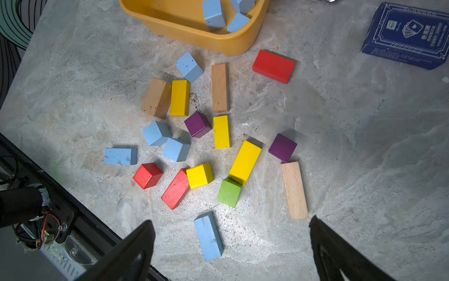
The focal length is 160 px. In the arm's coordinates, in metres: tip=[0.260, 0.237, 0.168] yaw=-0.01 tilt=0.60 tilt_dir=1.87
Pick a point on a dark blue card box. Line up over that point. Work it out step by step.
Dark blue card box: at (408, 34)
Going straight down, the gripper lands at: (249, 184)
Gap right in the picture ≈ 0.210 m
Gap up in the picture ≈ 0.190 m
Picture right, in the arm's axes = (cos(yaw), sin(yaw)) = (cos(-0.01), sin(-0.01)) = (1.000, -0.010)
Picture up, in the arm's axes = (-sin(yaw), cos(yaw)) = (0.010, 1.000)
Move = gap right × picture right + gap up × picture up = 0.210 × (1.000, -0.010) + 0.190 × (0.010, 1.000) = (0.212, 0.188) m
New position = tip + move = (0.260, 0.237) + (0.212, 0.188) = (0.472, 0.425) m
Length of the move = √(0.212² + 0.188²) = 0.283 m
Lined up to begin with (within 0.02 m)? 0.283 ≥ 0.02, so no
